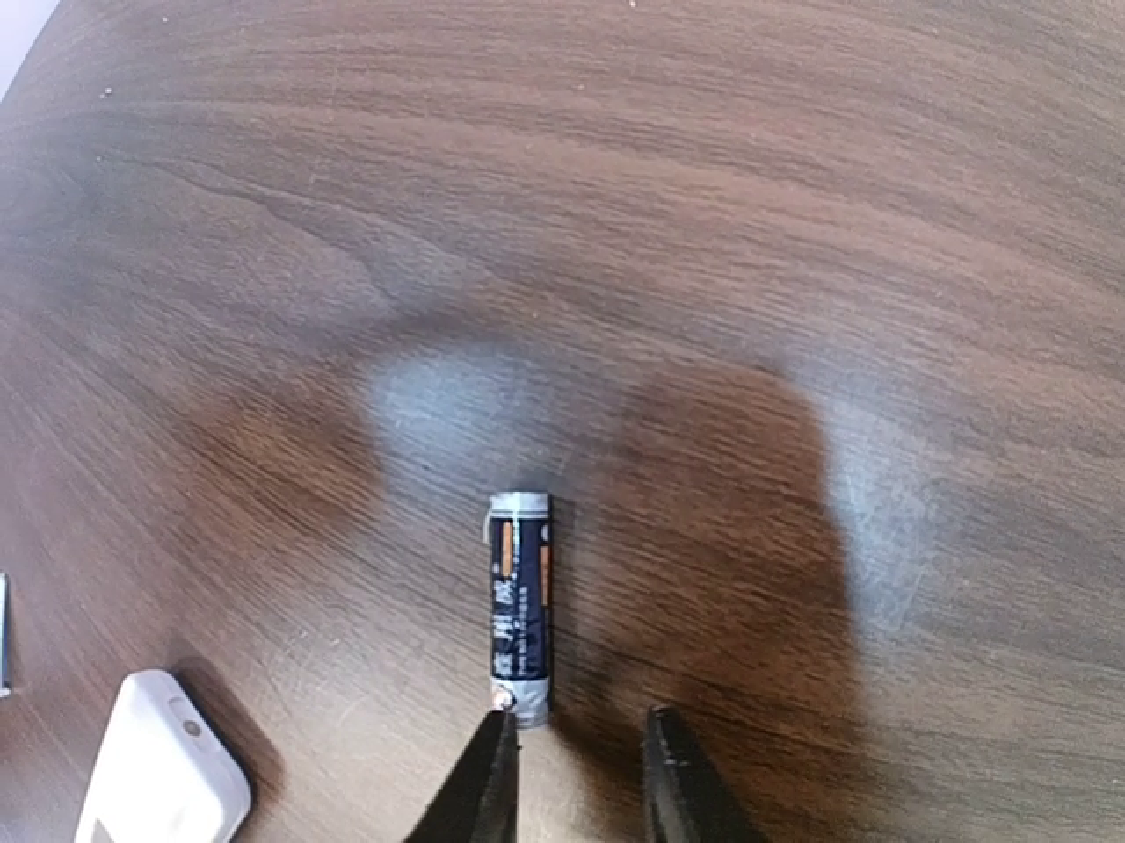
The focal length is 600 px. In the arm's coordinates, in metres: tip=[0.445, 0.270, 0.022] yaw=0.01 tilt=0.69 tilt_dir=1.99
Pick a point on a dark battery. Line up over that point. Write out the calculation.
Dark battery: pixel (521, 608)
Going straight down, the gripper lands at: (591, 726)
Error right in the image ≈ -0.010 m
Error up in the image ≈ 0.023 m
Image right, in the arm's axes = (cos(yaw), sin(yaw)) = (cos(0.01), sin(0.01)) = (1.000, 0.010)
Image up, in the arm's axes = (-sin(yaw), cos(yaw)) = (-0.010, 1.000)
Move = error right × image right + error up × image up = -0.010 × (1.000, 0.010) + 0.023 × (-0.010, 1.000) = (-0.010, 0.023) m
New position = tip + move = (0.445, 0.270) + (-0.010, 0.023) = (0.435, 0.293) m
Length of the move = √((-0.010)² + 0.023²) = 0.025 m
Lined up to begin with (within 0.02 m)? 0.025 ≥ 0.02, so no
